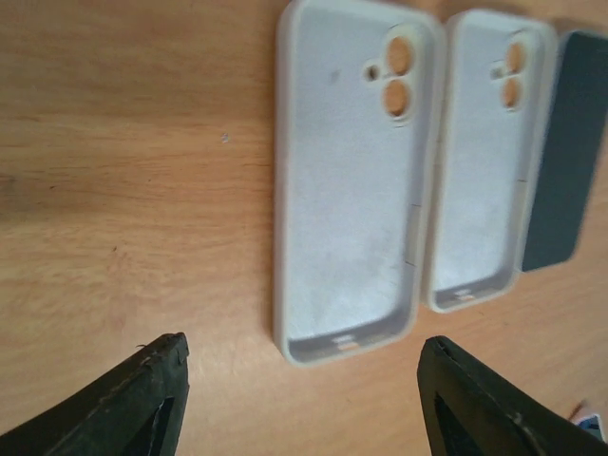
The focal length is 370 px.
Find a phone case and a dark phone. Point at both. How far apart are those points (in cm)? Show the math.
Phone case: at (355, 147), depth ≈ 15.9 cm
Dark phone: at (577, 119), depth ≈ 22.7 cm
Gap across the image ≈ 15.0 cm
Depth gap = 22.7 - 15.9 = 6.8 cm
Total distance = √(gap across the image² + depth gap²) = √(15.0² + 6.8²) = 16.5 cm
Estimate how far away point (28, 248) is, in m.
0.11
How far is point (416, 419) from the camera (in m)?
0.23
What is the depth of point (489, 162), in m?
0.20
